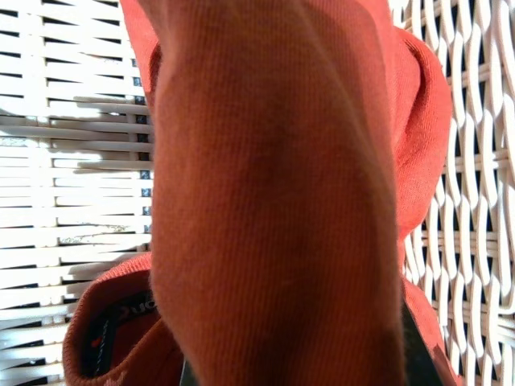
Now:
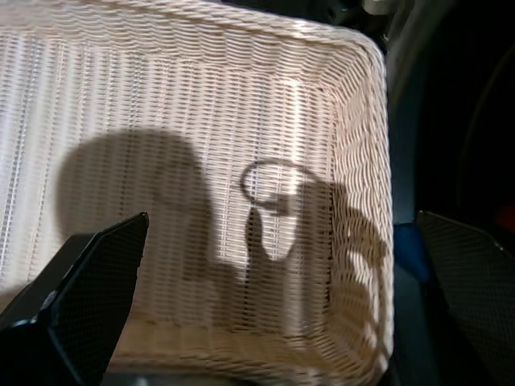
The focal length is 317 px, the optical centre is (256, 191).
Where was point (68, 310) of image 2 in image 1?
on the gripper
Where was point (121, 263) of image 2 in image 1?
on the gripper
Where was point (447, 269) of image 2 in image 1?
on the gripper
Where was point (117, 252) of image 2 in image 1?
on the gripper
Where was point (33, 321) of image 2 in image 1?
on the gripper
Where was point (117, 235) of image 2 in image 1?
on the gripper
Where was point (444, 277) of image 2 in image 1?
on the gripper
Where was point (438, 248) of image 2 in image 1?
on the gripper
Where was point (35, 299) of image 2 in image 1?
on the gripper
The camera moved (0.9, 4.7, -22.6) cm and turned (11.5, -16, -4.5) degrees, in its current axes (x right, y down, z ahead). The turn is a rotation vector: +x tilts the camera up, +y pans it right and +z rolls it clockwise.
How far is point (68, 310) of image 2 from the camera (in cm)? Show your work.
Same point in image 1: it moves with the camera, so can't triangulate
Depth ≈ 6.3 cm
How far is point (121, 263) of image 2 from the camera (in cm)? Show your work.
Same point in image 1: it moves with the camera, so can't triangulate
Depth ≈ 8.7 cm
